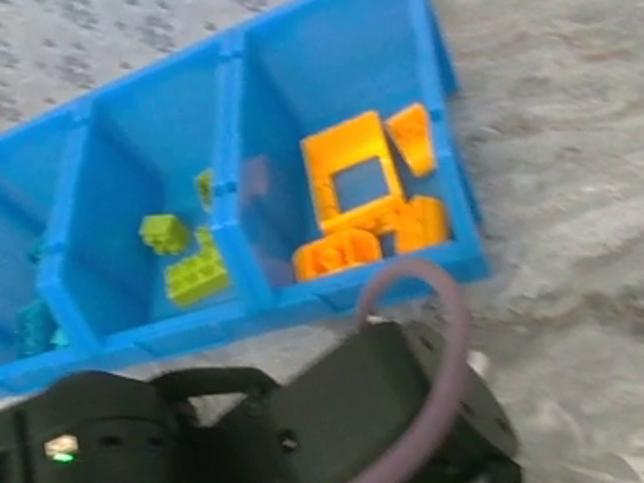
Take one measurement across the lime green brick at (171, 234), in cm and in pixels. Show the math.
Real size ≈ 4.4 cm
Edges: (140, 234), (190, 234)
Size in the image = 190 - 140 = 50 px
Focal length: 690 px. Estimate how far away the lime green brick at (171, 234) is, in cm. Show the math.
Distance from the camera = focal length · real size / size in the image = 690 · 4.4 / 50 = 60.7 cm
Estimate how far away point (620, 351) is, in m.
0.41
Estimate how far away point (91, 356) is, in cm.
54.9
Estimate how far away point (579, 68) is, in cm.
51.7
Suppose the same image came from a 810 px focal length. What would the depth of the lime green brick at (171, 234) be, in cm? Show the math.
Distance from the camera = focal length · real size / size in the image = 810 · 4.4 / 50 = 71.3 cm
